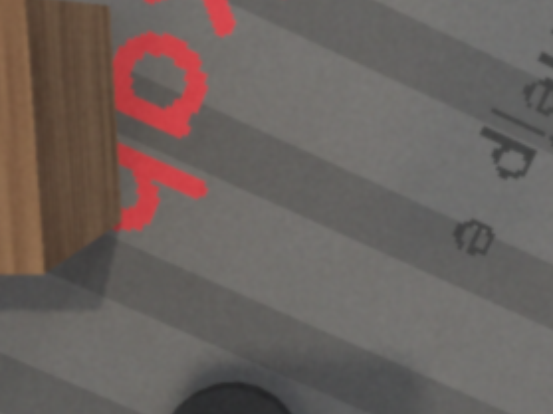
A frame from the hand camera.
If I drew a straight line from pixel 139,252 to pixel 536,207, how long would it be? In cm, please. 5.9 cm.
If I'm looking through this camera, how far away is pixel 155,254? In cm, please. 14.1 cm.
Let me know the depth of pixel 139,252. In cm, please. 14.1 cm.
